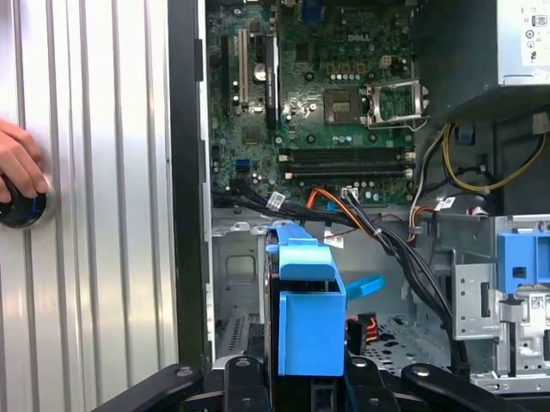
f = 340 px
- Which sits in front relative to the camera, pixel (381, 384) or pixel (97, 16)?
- pixel (381, 384)
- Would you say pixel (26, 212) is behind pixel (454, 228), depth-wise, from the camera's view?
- yep
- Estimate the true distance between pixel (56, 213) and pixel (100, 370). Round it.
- 21 cm
